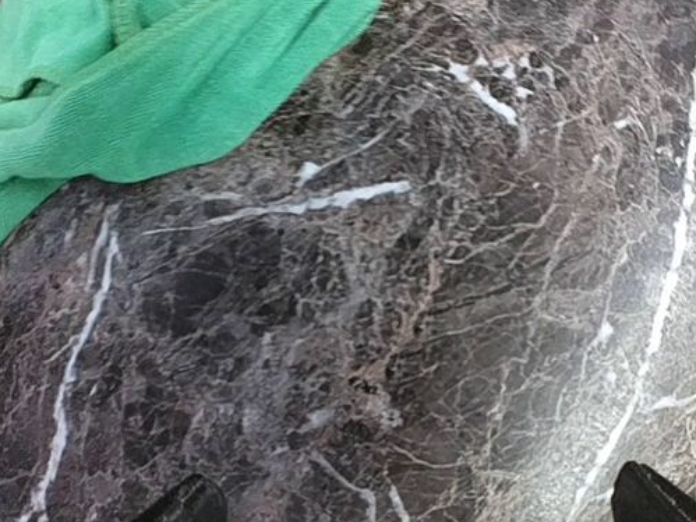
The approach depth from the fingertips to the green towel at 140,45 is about 10.1 centimetres.
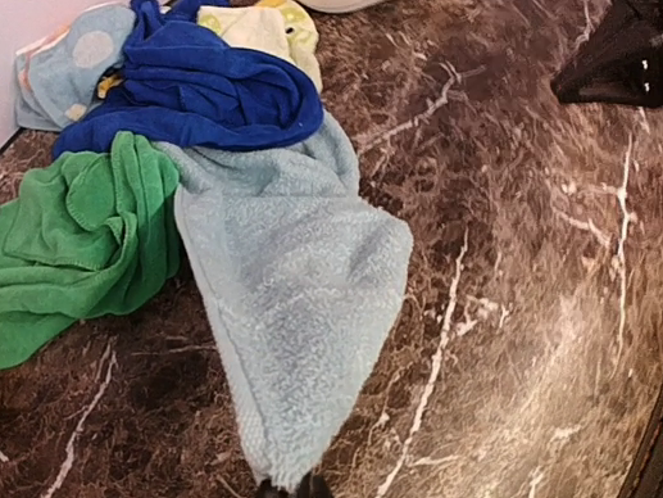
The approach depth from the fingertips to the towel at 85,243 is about 24.3 centimetres.
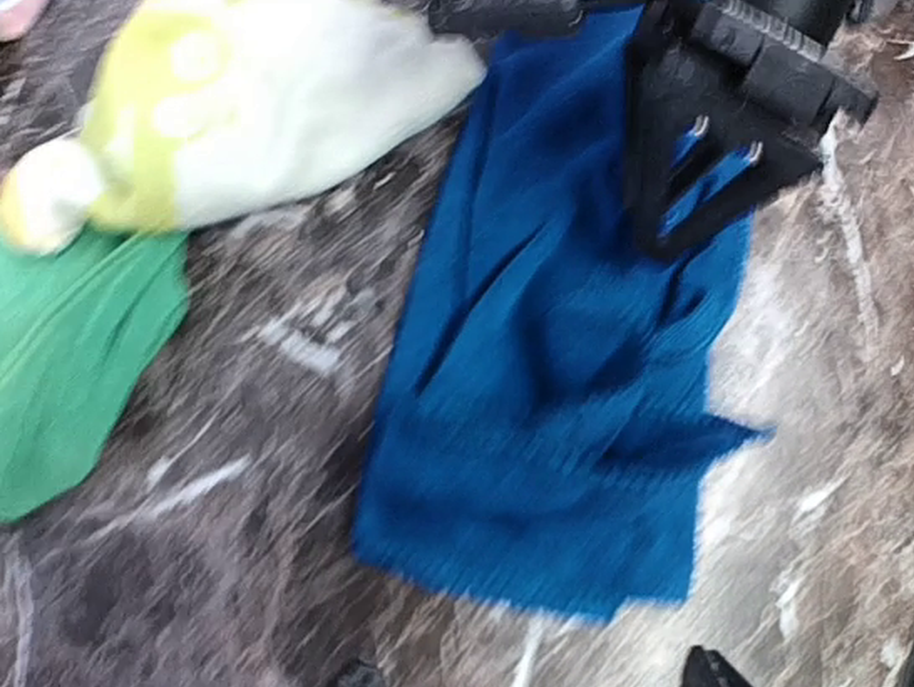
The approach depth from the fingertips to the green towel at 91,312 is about 11.8 centimetres.
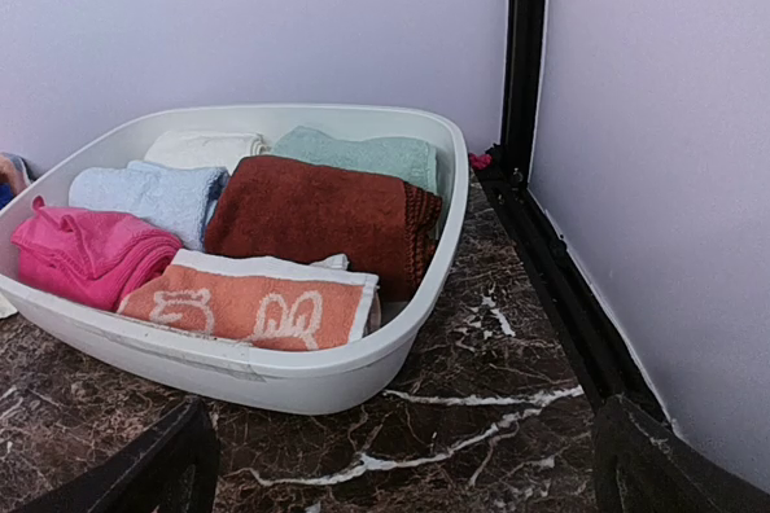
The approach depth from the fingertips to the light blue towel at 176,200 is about 20.3 centimetres.
